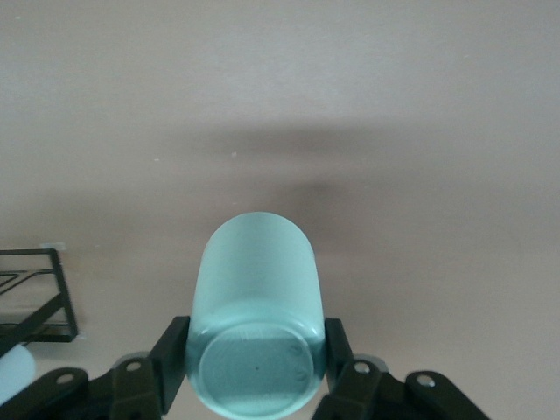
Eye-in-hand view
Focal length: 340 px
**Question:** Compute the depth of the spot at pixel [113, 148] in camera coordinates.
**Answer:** Along the camera's viewing axis, the spot at pixel [113, 148] is 37.8 cm out.

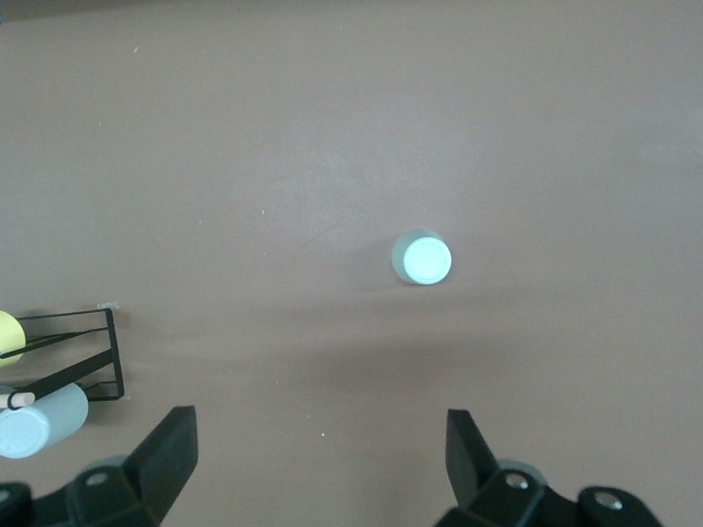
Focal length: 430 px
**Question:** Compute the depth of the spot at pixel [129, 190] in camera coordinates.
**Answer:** Along the camera's viewing axis, the spot at pixel [129, 190] is 58.5 cm out.

